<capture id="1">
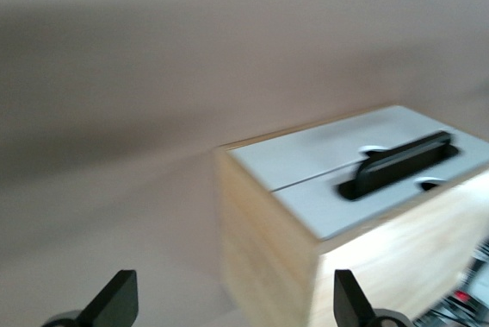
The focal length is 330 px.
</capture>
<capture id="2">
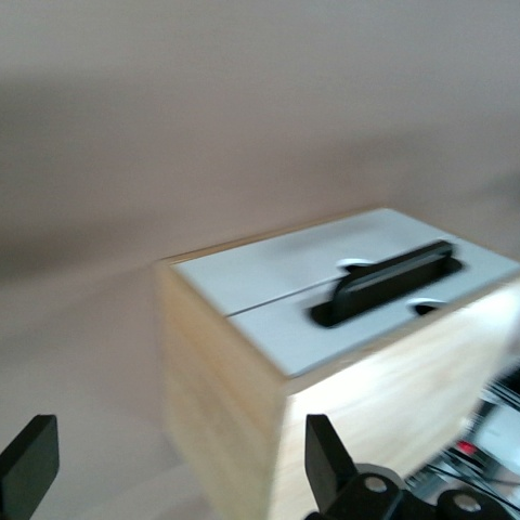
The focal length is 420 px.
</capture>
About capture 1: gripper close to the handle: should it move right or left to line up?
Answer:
right
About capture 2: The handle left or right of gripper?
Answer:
right
